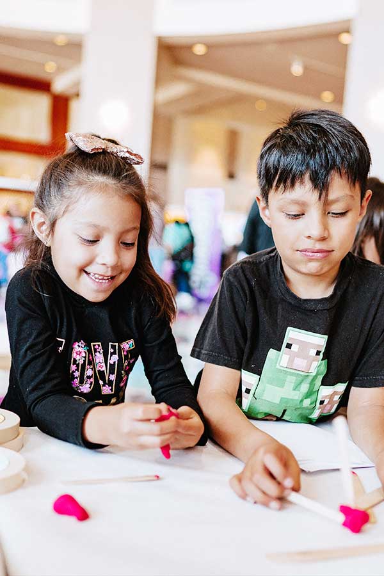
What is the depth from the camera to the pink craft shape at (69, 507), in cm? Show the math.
Opposite edges: (53, 504), (89, 516)
Physical span across the view ≈ 3.7 cm
Span in the image = √((89 − 53)² + (516 − 504)²) = 38 px
Focal length ≈ 600 px
Depth = focal length × physical span / span in the image = 600 × 3.7 / 38 = 58.4 cm
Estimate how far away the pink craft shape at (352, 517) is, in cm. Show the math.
Opposite edges: (340, 513), (368, 513)
Physical span across the view ≈ 2.8 cm
Span in the image = 368 − 340 = 28 px
Depth = focal length × physical span / span in the image = 600 × 2.8 / 28 = 60.0 cm
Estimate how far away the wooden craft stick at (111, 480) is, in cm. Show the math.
Opposite edges: (63, 483), (160, 477)
Physical span across the view ≈ 10.9 cm
Span in the image = √((160 − 63)² + (483 − 477)²) = 97 px
Depth = focal length × physical span / span in the image = 600 × 10.9 / 97 = 67.4 cm
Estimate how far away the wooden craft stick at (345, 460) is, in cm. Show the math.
Opposite edges: (338, 415), (352, 503)
Physical span across the view ≈ 9.4 cm
Span in the image = √((352 − 338)² + (503 − 415)²) = 89 px
Depth = focal length × physical span / span in the image = 600 × 9.4 / 89 = 63.4 cm
